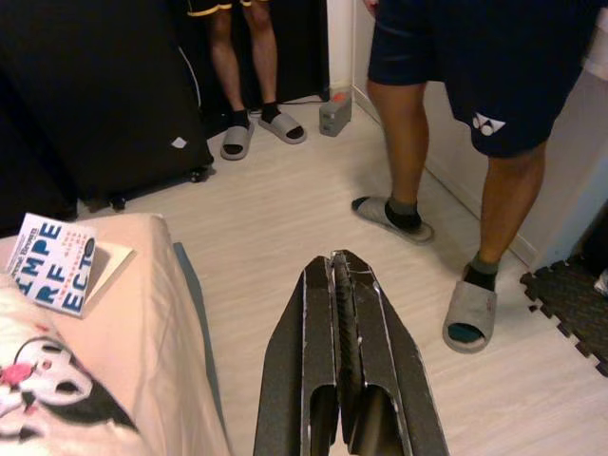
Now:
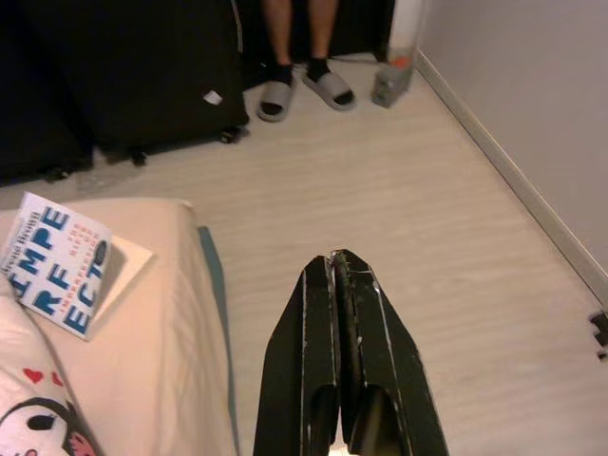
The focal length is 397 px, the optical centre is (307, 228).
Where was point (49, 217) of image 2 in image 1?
[46, 230]
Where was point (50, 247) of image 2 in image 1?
[48, 253]
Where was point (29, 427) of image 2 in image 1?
[43, 351]
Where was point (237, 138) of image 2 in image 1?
[205, 176]
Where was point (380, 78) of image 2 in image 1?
[322, 112]
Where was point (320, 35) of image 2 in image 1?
[267, 83]
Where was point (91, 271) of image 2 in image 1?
[82, 263]
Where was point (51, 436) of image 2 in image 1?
[60, 357]
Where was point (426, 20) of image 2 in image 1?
[356, 61]
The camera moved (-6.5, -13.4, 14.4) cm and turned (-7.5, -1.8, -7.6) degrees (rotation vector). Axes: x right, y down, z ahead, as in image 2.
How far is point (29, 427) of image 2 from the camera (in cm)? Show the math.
In image 1: (43, 351)
Lens distortion: small
With the camera's turn undone = (43, 351) rotated by (7.5, 1.8, 7.6) degrees = (57, 261)
Disparity in y = 261 - 427 = -166 px
Pixels from centre = 261 - 228 = 33 px
Depth = (focal length * move down - pixels from centre * move ahead) / disparity = (397 * (-13.4) - 33 * 14.4) / (-166) = (-5319.8 - 475.2) / (-166) = -5795 / (-166) = 34.9 cm
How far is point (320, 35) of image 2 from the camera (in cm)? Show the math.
In image 1: (267, 83)
Lens distortion: small
With the camera's turn undone = (267, 83) rotated by (7.5, 1.8, 7.6) degrees = (302, 18)
Disparity in x = 302 - 320 = -18 px
Pixels from centre = 302 - 307 = -5 px
Depth = (focal length * move right - pixels from centre * move ahead) / disparity = (397 * (-6.5) - (-5) * 14.4) / (-18) = (-2580.5 - (-72)) / (-18) = -2508.5 / (-18) = 139.4 cm
